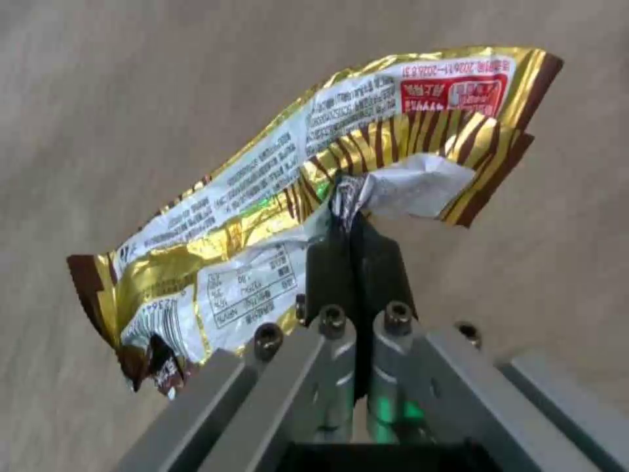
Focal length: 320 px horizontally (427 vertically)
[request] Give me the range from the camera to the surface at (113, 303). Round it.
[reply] 15 cm
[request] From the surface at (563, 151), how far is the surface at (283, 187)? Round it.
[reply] 15 cm
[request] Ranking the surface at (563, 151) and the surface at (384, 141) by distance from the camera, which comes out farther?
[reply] The surface at (563, 151)
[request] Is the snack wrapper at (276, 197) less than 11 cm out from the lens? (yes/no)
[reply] No
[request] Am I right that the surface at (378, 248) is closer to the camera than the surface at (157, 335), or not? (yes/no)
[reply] Yes
